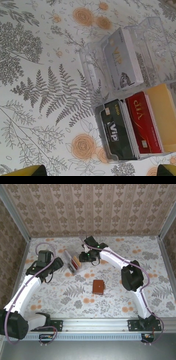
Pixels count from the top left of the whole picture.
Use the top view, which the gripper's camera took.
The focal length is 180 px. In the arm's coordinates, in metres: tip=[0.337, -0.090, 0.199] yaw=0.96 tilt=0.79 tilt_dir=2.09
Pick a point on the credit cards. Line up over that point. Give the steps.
Credit cards: at (114, 136)
Spot straight below the gripper: (51, 160)
Gap right in the image ≈ 0.088 m
Gap up in the image ≈ 0.036 m
Image right, in the arm's axes = (cos(yaw), sin(yaw)) = (cos(0.96), sin(0.96)) = (0.574, 0.819)
Image up, in the arm's axes = (-sin(yaw), cos(yaw)) = (-0.819, 0.574)
Move = gap right × image right + gap up × image up = 0.088 × (0.574, 0.819) + 0.036 × (-0.819, 0.574) = (0.021, 0.093) m
Goal = tip + move = (0.337, -0.090) + (0.021, 0.093) = (0.358, 0.003) m
Length of the move = √(0.021² + 0.093²) = 0.095 m
Lined up already (within 0.02 m)? 0.095 ≥ 0.02, so no
